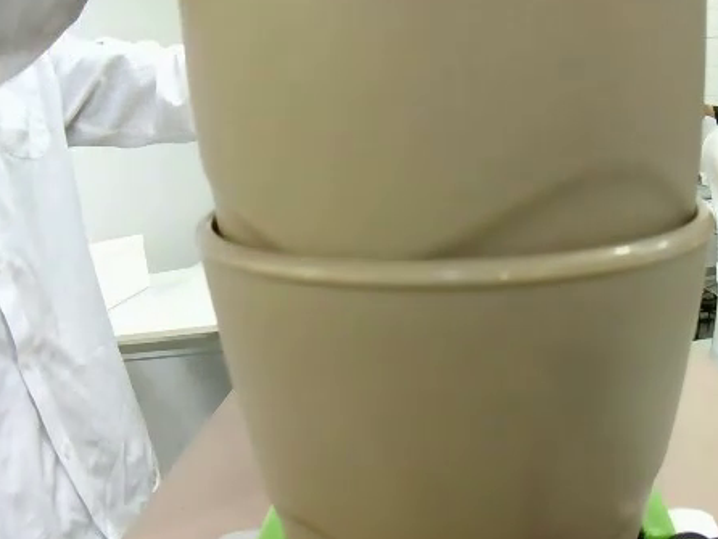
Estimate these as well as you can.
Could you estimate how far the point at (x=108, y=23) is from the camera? 2.121 m
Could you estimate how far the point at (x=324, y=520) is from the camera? 0.073 m
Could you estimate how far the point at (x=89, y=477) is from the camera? 0.602 m
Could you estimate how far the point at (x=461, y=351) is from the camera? 0.057 m
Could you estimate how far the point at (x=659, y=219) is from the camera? 0.058 m
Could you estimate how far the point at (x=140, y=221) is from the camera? 2.273 m
